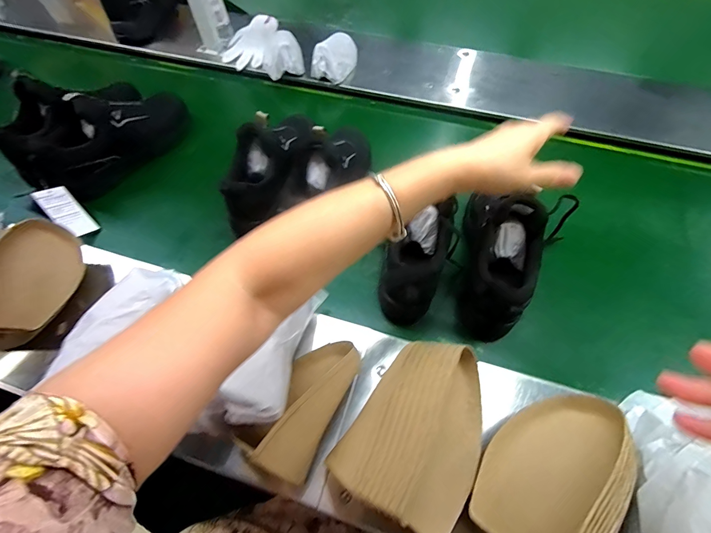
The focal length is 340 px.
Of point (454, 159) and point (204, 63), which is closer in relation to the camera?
point (454, 159)

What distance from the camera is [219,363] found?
23.1cm

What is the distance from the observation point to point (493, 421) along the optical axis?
0.445 metres

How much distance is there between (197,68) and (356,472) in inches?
39.69

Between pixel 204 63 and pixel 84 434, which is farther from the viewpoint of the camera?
pixel 204 63

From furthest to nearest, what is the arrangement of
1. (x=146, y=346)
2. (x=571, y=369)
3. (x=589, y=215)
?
(x=589, y=215) → (x=571, y=369) → (x=146, y=346)

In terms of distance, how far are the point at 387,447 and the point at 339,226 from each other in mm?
234

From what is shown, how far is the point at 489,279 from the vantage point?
18.28 inches

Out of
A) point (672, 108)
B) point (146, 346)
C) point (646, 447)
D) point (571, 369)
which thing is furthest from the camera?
point (672, 108)

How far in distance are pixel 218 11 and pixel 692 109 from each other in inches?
45.26

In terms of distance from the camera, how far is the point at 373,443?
354 mm

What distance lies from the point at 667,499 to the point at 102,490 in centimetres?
46.9

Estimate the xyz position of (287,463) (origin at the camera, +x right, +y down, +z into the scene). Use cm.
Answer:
(-7.6, 22.0, 37.5)

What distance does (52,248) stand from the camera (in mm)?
532

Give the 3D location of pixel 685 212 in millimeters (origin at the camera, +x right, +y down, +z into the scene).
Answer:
(638, -104, 648)

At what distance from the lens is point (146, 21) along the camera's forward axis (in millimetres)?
909

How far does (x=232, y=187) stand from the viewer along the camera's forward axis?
0.518 m

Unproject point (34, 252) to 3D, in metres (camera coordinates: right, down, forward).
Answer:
(-0.487, -0.021, 0.510)

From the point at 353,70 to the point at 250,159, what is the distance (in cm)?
43.4

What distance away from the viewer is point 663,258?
60.0 centimetres

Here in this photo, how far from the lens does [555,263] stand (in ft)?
1.994

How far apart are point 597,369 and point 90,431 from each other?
2.001ft

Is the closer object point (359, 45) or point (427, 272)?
point (427, 272)
